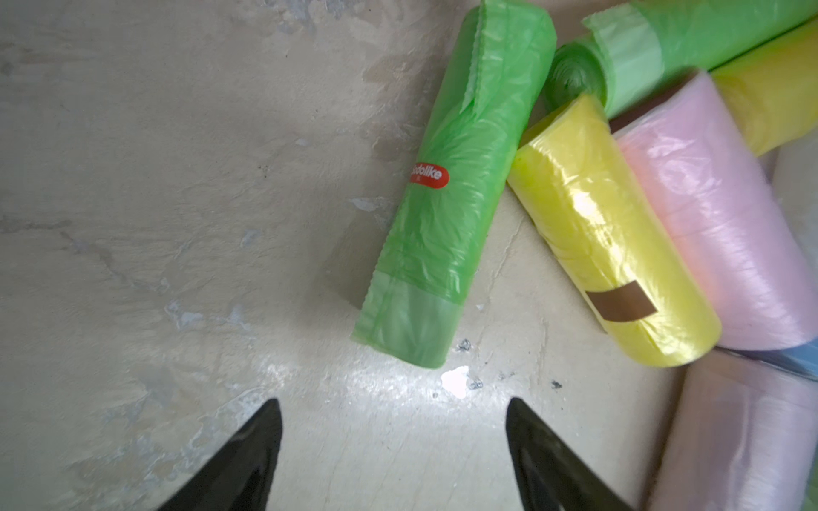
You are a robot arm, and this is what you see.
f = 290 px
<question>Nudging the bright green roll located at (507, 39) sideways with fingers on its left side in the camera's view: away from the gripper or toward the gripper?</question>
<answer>away from the gripper</answer>
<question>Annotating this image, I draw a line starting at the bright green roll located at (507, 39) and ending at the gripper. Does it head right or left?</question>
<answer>left</answer>
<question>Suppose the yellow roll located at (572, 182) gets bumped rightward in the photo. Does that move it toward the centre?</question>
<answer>no</answer>
